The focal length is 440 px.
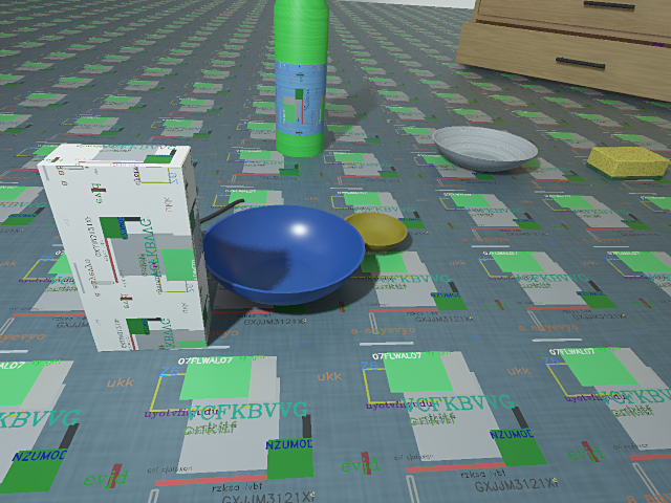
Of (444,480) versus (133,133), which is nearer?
(444,480)

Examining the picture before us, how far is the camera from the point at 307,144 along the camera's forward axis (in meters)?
0.775

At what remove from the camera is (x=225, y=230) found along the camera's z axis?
49.1 cm

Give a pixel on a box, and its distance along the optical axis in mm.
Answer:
(132, 242), 323 mm

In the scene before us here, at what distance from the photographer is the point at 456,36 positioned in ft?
8.153

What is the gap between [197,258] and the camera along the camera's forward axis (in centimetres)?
35.1

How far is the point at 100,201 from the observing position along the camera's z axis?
30.3cm

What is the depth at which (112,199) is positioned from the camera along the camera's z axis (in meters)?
0.303

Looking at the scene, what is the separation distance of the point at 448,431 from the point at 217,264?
0.271 m

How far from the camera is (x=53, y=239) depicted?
0.518 m

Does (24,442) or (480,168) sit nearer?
(24,442)

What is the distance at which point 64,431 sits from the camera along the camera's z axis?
314 millimetres

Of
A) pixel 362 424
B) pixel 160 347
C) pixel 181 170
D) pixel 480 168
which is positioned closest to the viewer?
pixel 181 170

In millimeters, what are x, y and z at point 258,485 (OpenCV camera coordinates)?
(-51, 154, 290)

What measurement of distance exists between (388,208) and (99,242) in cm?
40.9

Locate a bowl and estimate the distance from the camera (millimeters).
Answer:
[379,231], 570 millimeters

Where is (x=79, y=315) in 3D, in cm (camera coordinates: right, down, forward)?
(-24.1, 6.1, 41.3)

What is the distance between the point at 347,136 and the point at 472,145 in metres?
0.248

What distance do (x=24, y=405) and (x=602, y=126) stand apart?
1.238m
